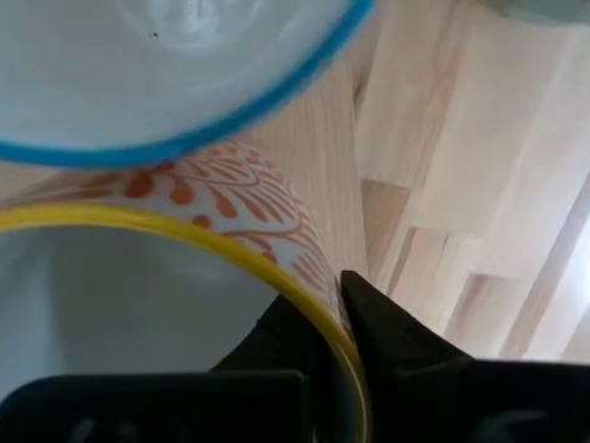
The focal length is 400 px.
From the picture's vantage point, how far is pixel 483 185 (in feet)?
0.722

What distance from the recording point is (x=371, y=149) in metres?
0.207

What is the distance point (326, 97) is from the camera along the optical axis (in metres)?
0.151

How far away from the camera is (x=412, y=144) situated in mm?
207

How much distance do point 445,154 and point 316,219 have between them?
8.8cm

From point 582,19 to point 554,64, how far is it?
0.070ft

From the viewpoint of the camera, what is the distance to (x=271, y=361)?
0.200 feet

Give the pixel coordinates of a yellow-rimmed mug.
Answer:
(121, 308)

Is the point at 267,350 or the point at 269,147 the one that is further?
the point at 269,147

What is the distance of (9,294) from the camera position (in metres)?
0.097

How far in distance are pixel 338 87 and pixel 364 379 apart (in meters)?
0.112

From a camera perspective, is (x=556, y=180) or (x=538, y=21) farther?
(x=556, y=180)

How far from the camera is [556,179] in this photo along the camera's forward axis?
22.2 cm

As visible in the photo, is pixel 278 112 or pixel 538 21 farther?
pixel 538 21

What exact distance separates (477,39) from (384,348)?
0.179 meters

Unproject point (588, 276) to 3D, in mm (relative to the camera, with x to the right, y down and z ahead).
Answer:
(182, 34, 250)

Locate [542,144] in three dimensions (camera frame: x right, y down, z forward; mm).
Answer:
(131, -41, 214)

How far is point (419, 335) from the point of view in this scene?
7.0 cm
